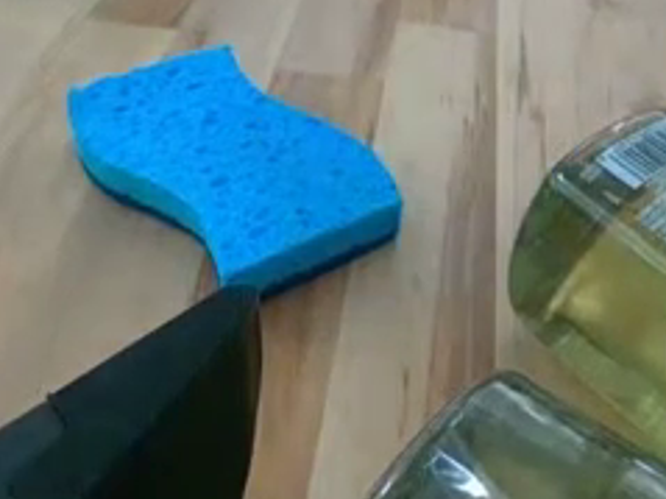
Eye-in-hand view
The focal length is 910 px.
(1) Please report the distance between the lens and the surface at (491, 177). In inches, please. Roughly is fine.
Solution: 13 in
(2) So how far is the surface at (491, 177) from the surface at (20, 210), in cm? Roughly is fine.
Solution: 16 cm
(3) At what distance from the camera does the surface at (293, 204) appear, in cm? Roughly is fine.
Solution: 28 cm
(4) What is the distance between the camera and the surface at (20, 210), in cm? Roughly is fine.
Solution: 29 cm
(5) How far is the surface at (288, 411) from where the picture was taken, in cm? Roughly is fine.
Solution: 24 cm
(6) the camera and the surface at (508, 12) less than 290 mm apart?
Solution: no
